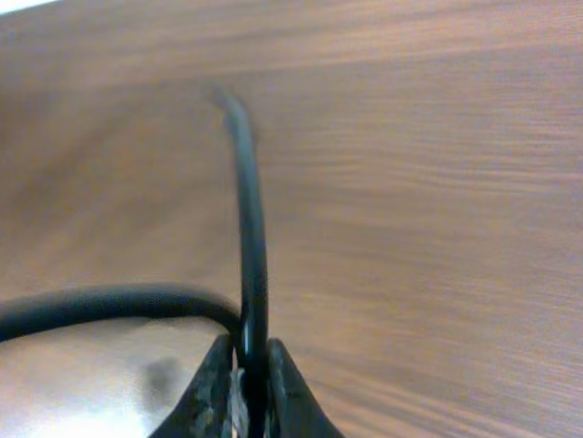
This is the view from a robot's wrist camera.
Which is nearer in depth, the spot at (120, 332) or the spot at (384, 392)? Tell me briefly. Answer: The spot at (384, 392) is closer to the camera.
please estimate depth for the spot at (173, 144)
[inches] Tell me briefly. Answer: About 14.7 inches.
what is distance of the spot at (198, 391) to the camera
[inches] Tell me briefly. Answer: Somewhere near 2.6 inches.
If I'm looking through this camera, how far away is the spot at (0, 95) (inches)? Tell me briefly. Answer: It's about 20.1 inches away.
